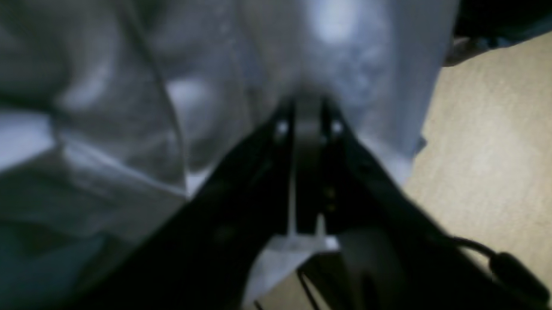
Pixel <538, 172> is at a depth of 103.9 cm.
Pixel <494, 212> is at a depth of 102.5 cm.
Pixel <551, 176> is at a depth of 104.5 cm.
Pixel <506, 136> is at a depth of 101.9 cm.
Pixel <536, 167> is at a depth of 103.6 cm.
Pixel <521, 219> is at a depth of 103.8 cm.
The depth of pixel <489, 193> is 102.1 cm.
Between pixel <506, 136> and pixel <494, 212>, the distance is 25.7 cm.
